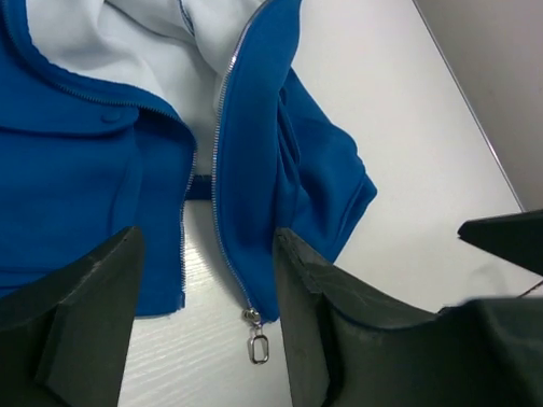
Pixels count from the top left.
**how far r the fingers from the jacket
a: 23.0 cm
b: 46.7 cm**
a

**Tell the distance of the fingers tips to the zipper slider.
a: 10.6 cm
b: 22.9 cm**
b

